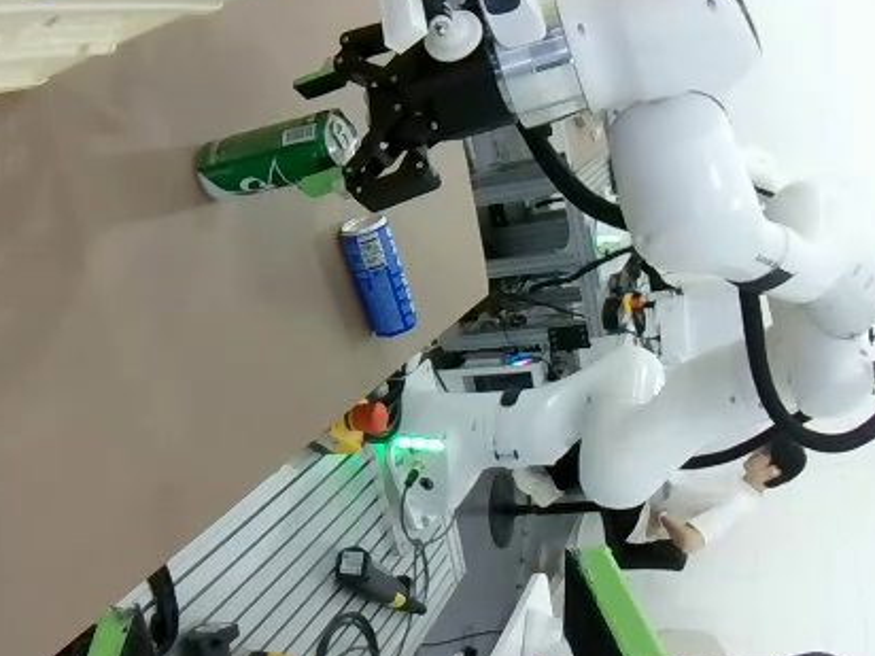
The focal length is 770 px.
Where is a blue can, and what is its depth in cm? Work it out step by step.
Position in the image: (366, 238)
Endpoints: (361, 219), (397, 334)
Apparent size = √((397 − 361)² + (334 − 219)²) = 121 px
Physical size ≈ 13.4 cm
Distance from the camera = focal length × physical size / apparent size = 770 × 13.4 / 121 = 85.3 cm
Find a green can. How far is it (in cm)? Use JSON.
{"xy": [300, 153], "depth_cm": 57.6}
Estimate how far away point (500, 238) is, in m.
3.18
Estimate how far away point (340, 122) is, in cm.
57.8
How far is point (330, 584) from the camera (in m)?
0.99
